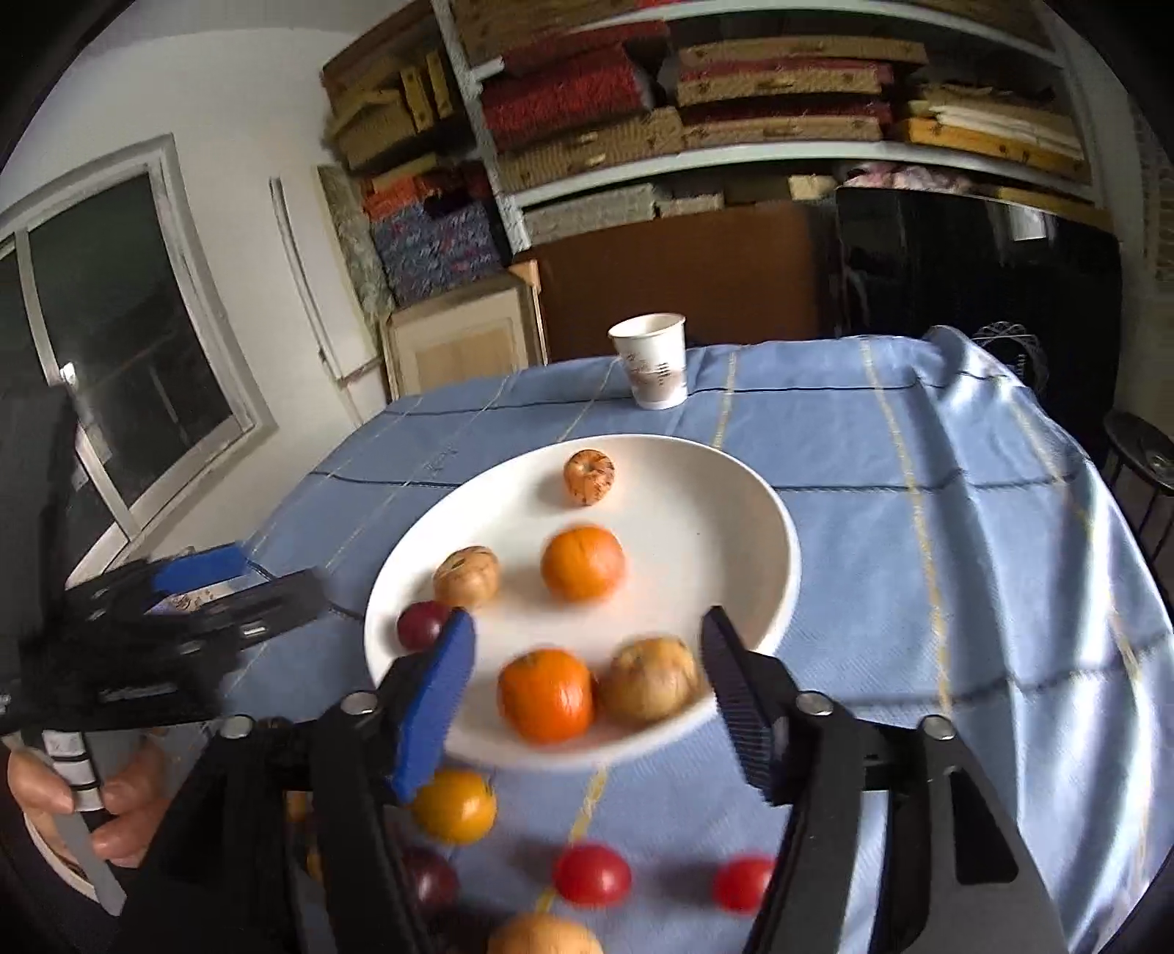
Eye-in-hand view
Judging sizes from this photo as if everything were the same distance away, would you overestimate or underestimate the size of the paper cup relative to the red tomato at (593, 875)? underestimate
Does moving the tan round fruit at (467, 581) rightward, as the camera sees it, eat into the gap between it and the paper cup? yes
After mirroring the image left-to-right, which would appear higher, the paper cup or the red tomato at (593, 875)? the paper cup
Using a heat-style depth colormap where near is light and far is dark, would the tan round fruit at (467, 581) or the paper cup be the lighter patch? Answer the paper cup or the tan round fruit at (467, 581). the tan round fruit
